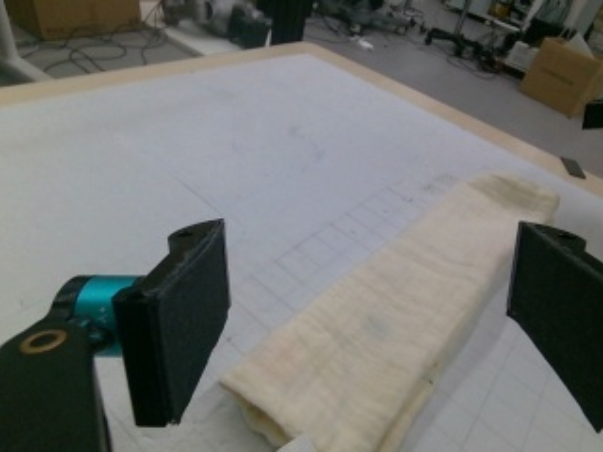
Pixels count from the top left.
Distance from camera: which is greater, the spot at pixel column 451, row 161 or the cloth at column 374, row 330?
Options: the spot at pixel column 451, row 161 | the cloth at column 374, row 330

the spot at pixel column 451, row 161

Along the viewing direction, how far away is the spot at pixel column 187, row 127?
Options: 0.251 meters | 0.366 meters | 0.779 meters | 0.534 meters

0.366 meters

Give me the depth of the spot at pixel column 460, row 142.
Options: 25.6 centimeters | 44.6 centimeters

44.6 centimeters

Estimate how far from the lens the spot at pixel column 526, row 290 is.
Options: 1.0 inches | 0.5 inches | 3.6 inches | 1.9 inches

3.6 inches

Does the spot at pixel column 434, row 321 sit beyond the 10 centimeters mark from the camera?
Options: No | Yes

Yes

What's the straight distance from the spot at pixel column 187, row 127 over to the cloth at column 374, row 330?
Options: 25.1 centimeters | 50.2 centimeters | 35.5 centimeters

25.1 centimeters

